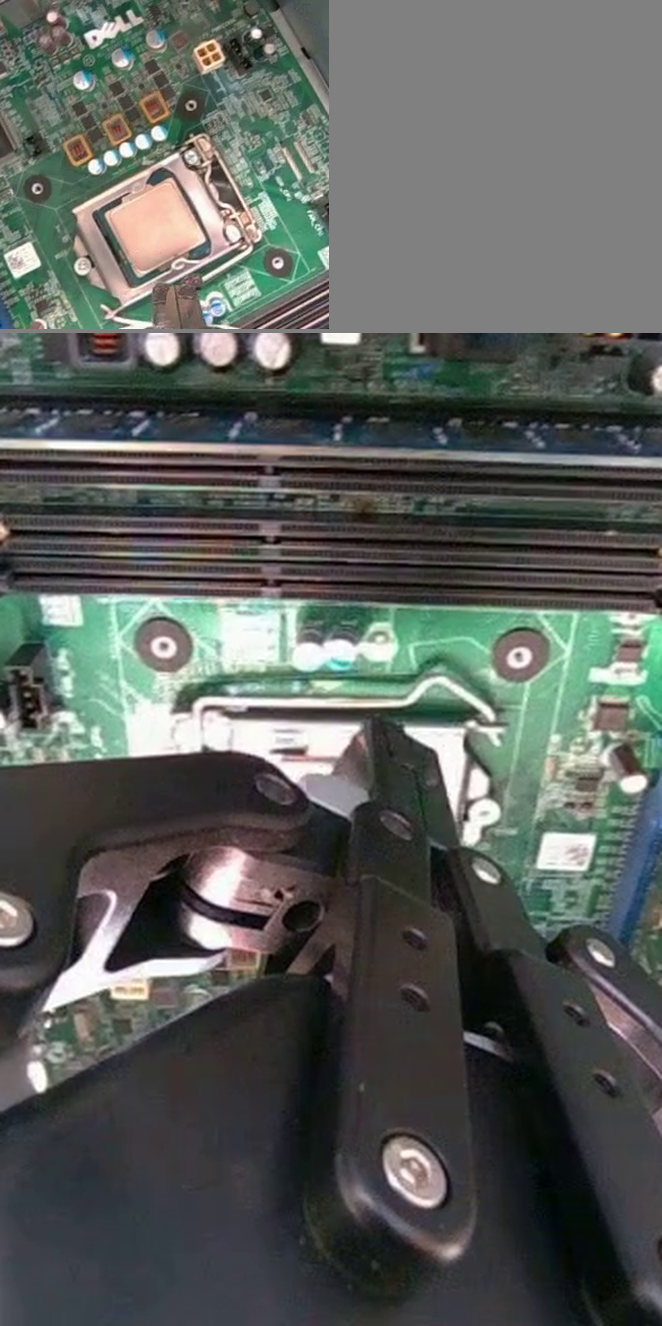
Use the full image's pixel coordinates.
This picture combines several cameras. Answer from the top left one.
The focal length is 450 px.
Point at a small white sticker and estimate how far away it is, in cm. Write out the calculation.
Location: (20, 261)
Endpoints: (7, 267), (36, 253)
Size in the image = √((36 - 7)² + (267 - 253)²) = 32 px
Actual size ≈ 1.4 cm
Distance from the camera = focal length · actual size / size in the image = 450 · 1.4 / 32 = 19.7 cm
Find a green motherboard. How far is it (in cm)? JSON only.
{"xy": [261, 167], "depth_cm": 19.1}
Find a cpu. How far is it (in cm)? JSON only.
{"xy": [151, 227], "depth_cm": 18.5}
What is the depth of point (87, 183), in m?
0.19
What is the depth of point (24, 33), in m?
0.20
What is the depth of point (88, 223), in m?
0.19
